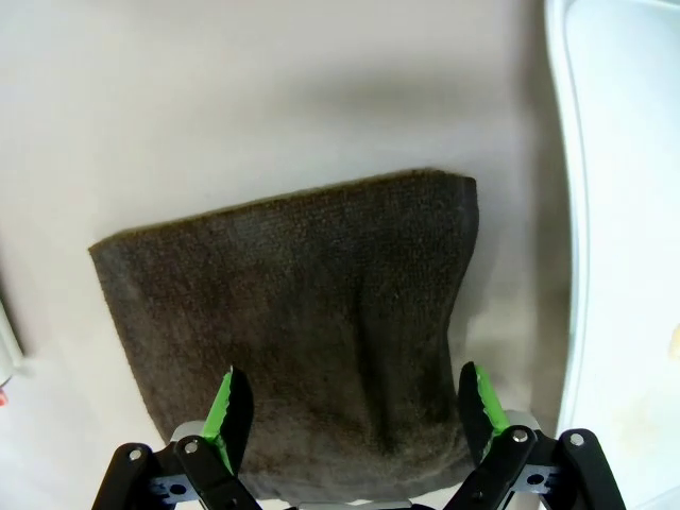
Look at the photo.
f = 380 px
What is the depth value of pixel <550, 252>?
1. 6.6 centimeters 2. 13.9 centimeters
2
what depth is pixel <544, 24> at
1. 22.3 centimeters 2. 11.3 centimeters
2
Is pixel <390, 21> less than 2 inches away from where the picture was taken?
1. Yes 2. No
2
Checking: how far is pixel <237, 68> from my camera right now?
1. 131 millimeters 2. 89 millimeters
1
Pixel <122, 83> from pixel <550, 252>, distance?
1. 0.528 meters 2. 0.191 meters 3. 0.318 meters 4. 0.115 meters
2
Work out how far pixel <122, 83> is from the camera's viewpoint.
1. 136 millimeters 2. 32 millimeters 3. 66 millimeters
1
